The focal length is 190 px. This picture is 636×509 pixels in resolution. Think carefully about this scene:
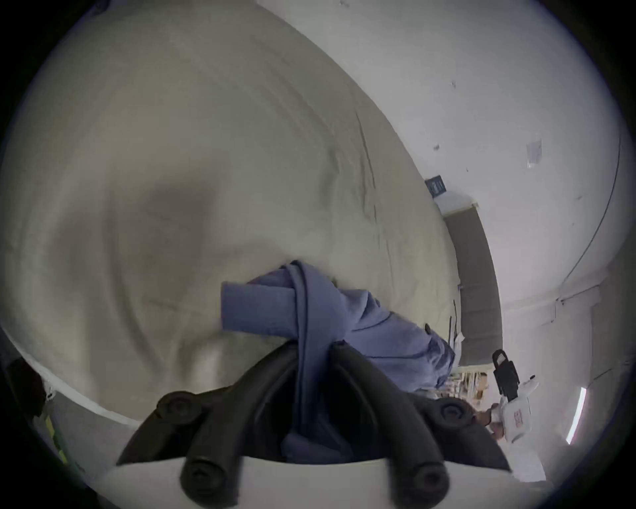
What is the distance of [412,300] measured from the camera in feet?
1.190

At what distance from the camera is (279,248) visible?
6.26 inches

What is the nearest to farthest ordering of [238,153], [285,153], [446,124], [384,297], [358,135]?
[238,153] < [285,153] < [384,297] < [358,135] < [446,124]

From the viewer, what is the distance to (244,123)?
15.2cm

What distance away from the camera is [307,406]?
0.077 metres

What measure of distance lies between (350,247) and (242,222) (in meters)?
0.138

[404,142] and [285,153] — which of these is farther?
[404,142]

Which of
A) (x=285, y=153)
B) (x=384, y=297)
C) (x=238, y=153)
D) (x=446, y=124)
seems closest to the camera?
(x=238, y=153)

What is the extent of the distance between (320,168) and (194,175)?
153 millimetres

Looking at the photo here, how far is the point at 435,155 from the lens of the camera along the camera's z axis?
96.1 centimetres

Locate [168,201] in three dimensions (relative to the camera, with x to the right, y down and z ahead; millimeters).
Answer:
(-103, -37, 100)

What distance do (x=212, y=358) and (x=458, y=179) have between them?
1574mm

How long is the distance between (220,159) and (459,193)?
1608 millimetres

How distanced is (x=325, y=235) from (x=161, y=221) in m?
0.156

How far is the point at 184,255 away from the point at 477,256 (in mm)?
1453

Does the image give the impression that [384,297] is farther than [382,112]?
No

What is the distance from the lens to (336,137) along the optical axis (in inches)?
10.88

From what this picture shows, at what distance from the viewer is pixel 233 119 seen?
14.3 centimetres

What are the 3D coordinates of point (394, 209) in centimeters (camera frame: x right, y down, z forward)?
(16.8, -10.3, 38.9)

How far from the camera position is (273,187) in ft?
0.544

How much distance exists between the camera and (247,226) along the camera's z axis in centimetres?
14.2

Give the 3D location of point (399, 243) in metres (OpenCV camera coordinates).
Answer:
(0.167, -0.024, 0.364)

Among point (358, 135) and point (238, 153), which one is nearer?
point (238, 153)
